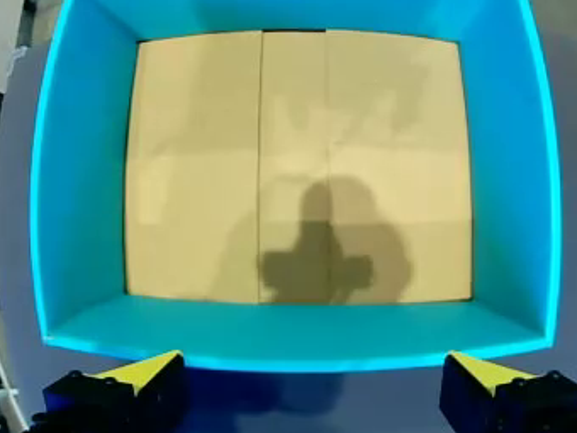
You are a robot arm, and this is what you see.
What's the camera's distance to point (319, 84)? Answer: About 13.3 in
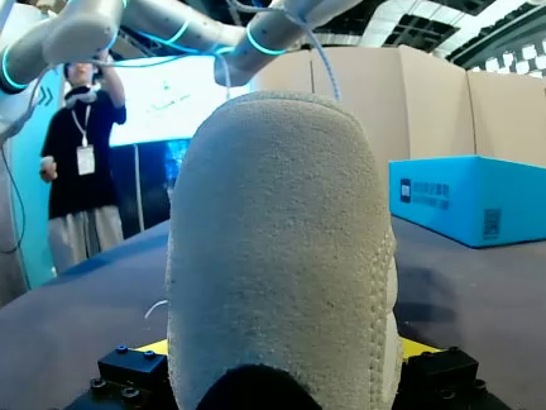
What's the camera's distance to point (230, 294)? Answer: About 2.5 in
